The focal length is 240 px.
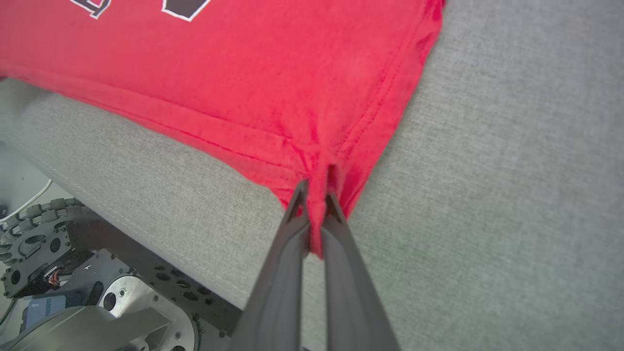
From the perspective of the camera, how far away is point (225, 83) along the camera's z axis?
0.146 meters

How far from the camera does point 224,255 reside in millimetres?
151

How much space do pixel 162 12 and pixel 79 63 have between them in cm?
7.8

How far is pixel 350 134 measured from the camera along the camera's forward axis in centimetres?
12.7

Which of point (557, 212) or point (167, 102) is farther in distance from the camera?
point (167, 102)

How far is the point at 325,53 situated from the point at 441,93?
0.224ft

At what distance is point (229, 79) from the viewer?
0.481 feet

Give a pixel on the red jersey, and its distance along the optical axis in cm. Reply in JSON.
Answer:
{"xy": [253, 72], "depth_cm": 14.4}

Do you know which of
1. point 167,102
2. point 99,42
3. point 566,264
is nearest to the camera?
point 566,264

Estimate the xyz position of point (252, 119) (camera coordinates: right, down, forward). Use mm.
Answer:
(-34, -31, 140)

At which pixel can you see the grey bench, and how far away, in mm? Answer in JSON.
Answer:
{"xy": [512, 195], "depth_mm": 116}

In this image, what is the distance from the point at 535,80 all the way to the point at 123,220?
0.919ft

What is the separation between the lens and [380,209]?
126 millimetres

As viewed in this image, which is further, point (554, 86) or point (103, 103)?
point (103, 103)

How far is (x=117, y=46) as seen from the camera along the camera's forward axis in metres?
0.168

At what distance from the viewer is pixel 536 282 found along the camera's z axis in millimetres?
109

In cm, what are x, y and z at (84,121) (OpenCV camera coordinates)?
(-18.1, -4.1, 18.4)

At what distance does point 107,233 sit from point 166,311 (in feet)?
0.662

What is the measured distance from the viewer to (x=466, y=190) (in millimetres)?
120
